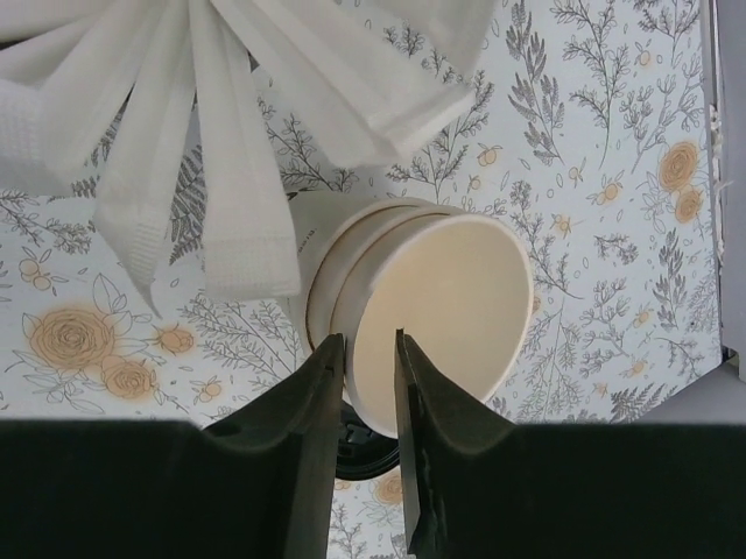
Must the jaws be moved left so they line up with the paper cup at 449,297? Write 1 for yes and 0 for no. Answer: 0
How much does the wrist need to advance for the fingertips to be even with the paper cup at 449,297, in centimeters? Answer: 3.9 cm.
